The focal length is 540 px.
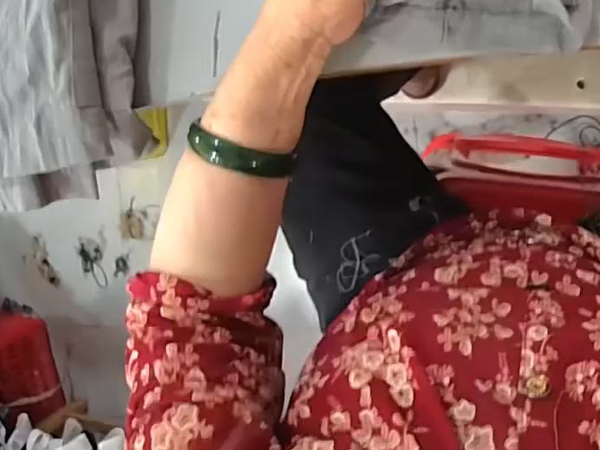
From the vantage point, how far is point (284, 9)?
25.5 centimetres

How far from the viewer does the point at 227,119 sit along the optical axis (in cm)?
28.9

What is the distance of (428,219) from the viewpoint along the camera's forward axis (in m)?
0.467

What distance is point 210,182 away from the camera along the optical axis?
0.294 meters

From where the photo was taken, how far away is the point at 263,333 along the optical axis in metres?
0.340

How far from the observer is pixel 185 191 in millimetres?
303

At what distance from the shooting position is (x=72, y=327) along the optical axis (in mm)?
1554

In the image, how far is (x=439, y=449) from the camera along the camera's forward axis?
8.77 inches

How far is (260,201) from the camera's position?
312mm
